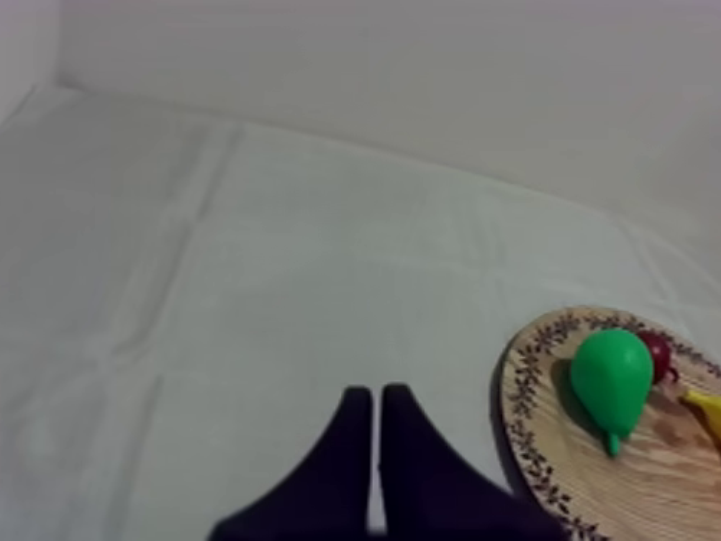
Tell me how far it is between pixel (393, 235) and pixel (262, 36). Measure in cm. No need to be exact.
~29 cm
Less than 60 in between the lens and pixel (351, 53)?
yes
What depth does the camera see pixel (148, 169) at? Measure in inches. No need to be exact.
~20 in
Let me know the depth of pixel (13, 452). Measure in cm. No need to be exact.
~25 cm
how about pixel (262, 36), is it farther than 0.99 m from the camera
no
